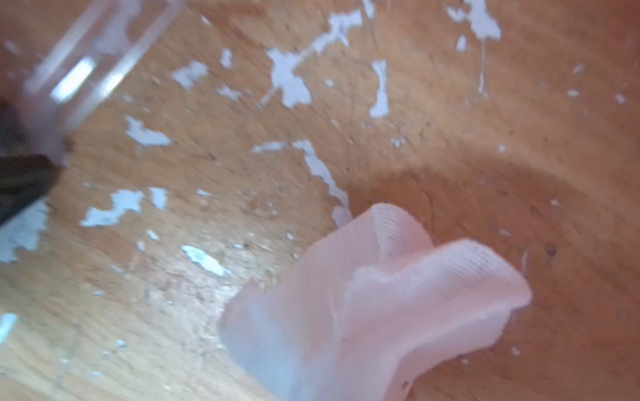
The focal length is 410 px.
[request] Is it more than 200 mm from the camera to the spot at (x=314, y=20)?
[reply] Nope.
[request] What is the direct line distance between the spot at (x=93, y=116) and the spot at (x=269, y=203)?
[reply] 61 mm.
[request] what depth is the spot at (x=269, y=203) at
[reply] 126 mm.
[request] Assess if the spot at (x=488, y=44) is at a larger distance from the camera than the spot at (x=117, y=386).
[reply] Nope.
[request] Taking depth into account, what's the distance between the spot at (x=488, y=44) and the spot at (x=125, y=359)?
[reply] 145 mm.
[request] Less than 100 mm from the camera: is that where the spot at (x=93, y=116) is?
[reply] Nope.
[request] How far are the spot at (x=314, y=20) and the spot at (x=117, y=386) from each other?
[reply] 127 mm.
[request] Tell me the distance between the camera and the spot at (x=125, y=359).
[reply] 135 mm.
